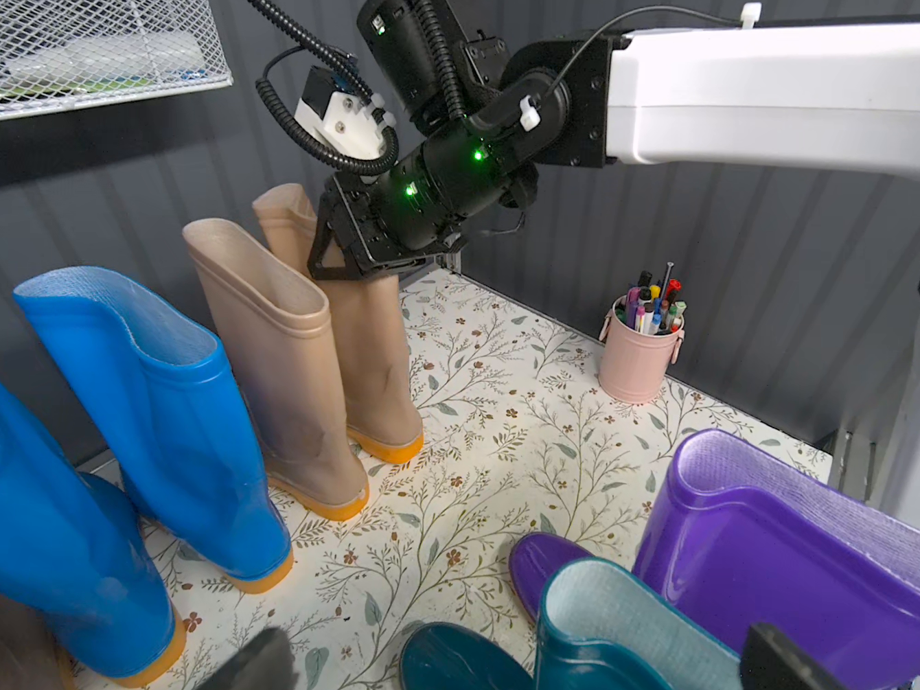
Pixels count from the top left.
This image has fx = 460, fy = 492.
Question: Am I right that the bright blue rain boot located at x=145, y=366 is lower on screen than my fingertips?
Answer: no

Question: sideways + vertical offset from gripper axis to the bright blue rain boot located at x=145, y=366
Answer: 21.9 cm to the left, 2.7 cm down

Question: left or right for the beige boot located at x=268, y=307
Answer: left

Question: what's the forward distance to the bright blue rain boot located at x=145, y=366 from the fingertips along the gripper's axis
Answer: 18.7 cm

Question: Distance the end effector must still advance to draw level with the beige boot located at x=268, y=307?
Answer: 24.5 cm

